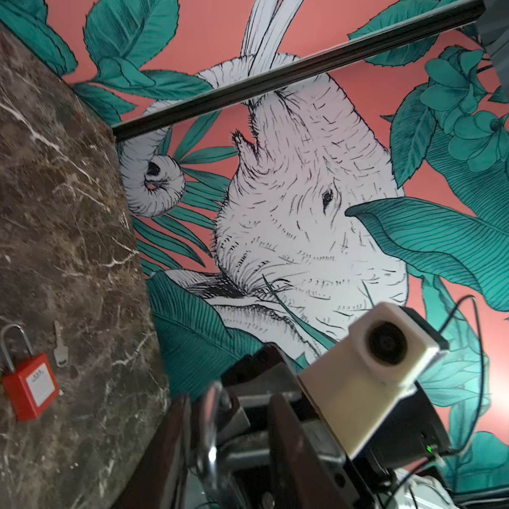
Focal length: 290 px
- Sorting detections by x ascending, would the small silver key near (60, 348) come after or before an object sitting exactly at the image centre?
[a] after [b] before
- [b]
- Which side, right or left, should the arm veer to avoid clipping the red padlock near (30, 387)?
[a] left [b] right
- [b]
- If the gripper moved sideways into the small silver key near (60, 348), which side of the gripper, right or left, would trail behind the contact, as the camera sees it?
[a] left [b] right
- [b]
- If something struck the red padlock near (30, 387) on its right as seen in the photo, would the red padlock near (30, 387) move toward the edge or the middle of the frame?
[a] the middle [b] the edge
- [b]
